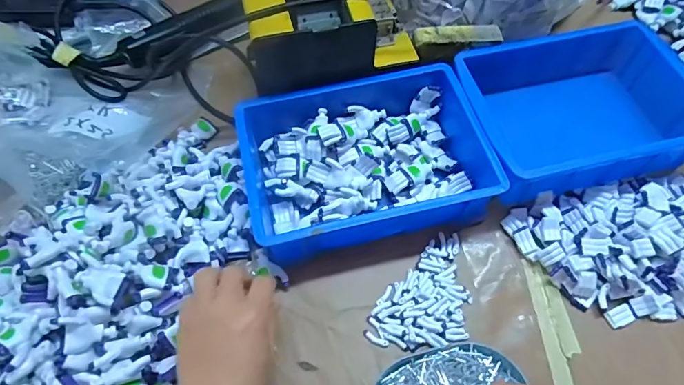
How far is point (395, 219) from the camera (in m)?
0.422
